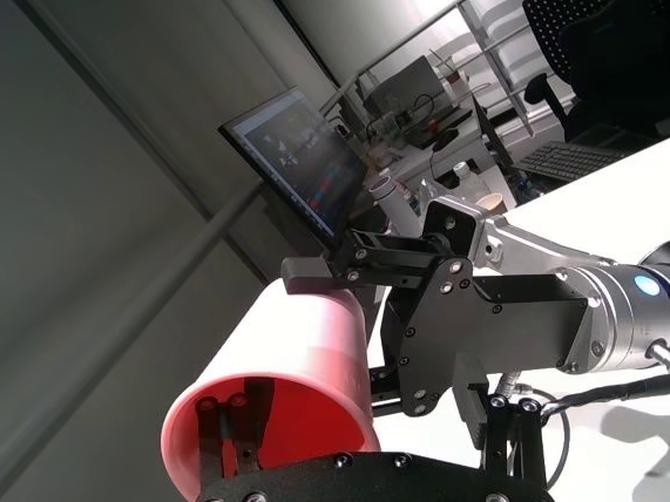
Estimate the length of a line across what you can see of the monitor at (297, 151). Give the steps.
True size ~ 37.1 cm
Opposite edges: (256, 107), (350, 208)
Size in the image = sqrt((350 - 256)**2 + (208 - 107)**2) = 138 px
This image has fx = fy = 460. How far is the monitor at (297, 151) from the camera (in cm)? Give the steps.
Distance from the camera = focal length * true size / size in the image = 460 * 37.1 / 138 = 123.7 cm
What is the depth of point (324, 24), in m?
2.848
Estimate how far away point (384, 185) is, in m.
1.176
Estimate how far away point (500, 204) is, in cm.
100.9
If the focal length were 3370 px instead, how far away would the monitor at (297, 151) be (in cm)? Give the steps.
Distance from the camera = focal length * true size / size in the image = 3370 * 37.1 / 138 = 906.0 cm
